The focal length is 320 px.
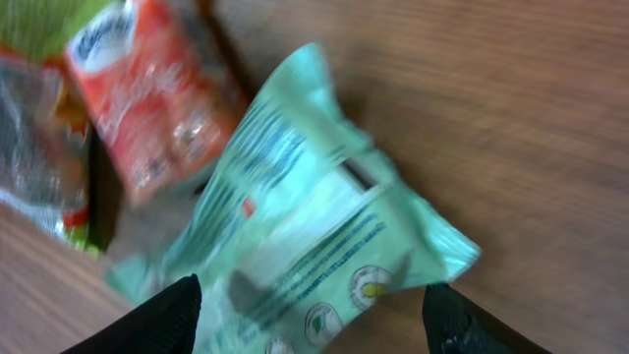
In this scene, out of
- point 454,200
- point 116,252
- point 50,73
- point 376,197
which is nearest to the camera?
point 376,197

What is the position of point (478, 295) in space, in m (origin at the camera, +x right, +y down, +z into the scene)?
(0.057, 0.040, 0.107)

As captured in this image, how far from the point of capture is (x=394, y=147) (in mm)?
113

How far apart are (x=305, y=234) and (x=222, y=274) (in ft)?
0.111

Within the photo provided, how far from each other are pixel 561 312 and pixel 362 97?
0.095m

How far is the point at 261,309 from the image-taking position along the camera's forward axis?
0.317 feet

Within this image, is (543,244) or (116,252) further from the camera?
(116,252)

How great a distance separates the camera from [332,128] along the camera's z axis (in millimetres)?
94

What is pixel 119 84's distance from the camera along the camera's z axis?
0.112 m

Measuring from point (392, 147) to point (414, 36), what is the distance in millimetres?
39

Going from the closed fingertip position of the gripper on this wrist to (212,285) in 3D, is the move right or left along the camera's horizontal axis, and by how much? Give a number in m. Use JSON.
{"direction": "left", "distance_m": 0.032}

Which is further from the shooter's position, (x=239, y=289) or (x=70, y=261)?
(x=70, y=261)

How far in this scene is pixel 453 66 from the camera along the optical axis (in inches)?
4.14

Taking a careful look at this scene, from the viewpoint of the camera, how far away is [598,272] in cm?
9.6

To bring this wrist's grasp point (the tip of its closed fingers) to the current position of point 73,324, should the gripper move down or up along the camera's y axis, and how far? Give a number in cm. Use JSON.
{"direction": "down", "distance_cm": 4.9}

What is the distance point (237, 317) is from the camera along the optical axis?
0.100 metres

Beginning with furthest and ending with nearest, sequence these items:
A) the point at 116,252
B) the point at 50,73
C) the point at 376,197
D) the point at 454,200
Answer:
the point at 116,252
the point at 50,73
the point at 454,200
the point at 376,197

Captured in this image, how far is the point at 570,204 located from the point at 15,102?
0.204 meters

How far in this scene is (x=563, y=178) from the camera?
97 millimetres

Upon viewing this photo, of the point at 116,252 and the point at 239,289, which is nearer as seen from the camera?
the point at 239,289

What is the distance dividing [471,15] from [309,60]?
0.182 feet

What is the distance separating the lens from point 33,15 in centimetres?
11.8

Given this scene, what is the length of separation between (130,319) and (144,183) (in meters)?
0.059

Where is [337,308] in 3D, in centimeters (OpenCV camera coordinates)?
(0.7, 3.7, 8.9)

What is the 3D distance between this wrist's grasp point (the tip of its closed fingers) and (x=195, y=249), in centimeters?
4.4

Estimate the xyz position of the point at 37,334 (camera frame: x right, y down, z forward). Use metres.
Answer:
(-0.164, 0.095, 0.190)

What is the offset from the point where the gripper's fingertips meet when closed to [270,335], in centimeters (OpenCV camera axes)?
(-1.2, 1.3, 0.1)
